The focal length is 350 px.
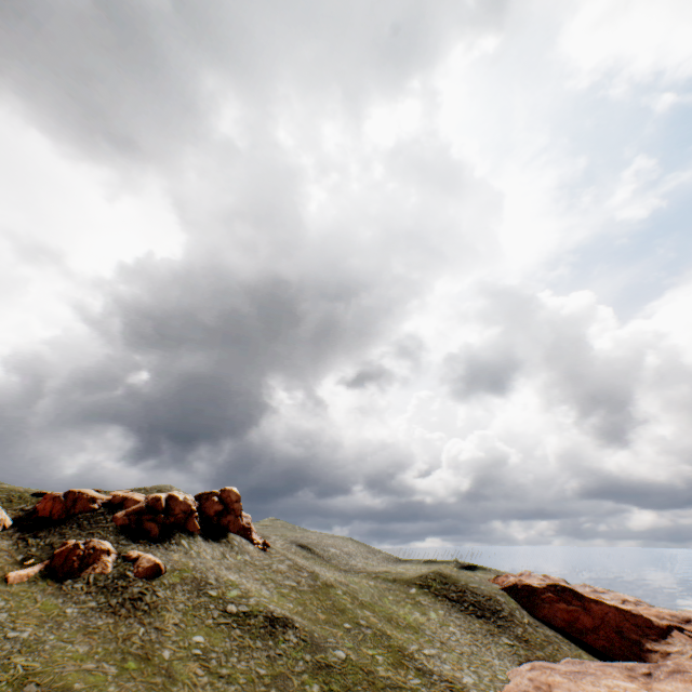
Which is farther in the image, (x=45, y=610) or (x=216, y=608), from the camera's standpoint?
(x=216, y=608)

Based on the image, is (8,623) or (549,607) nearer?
(8,623)

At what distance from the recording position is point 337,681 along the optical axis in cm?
3272

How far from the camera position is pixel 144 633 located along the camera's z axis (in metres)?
32.2

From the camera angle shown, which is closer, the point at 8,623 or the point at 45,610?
the point at 8,623

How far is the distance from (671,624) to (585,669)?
103ft

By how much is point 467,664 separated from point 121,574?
40.8m

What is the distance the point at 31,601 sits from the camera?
32969 millimetres

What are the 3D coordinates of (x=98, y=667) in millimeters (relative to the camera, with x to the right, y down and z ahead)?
(-19447, 25319, 27234)

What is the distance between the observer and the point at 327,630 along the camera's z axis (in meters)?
40.4

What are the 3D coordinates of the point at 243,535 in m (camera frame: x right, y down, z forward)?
(-17.93, 33.30, 60.72)

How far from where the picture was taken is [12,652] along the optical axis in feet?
87.1

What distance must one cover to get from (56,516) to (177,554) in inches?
736

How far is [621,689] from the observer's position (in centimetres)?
3753

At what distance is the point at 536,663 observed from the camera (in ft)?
137

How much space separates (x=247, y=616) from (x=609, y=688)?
40.4 metres

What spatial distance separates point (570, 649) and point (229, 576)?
49.7 m

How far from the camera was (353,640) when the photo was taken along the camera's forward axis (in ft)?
130

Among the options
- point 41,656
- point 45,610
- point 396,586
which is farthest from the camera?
point 396,586

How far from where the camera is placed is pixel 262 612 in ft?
129

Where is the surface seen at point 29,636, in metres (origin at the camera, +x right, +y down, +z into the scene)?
(-26.18, 24.03, 28.64)

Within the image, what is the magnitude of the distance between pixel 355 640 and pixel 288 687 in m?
11.4

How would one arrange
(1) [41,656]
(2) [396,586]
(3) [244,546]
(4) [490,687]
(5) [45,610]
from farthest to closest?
(2) [396,586]
(3) [244,546]
(4) [490,687]
(5) [45,610]
(1) [41,656]
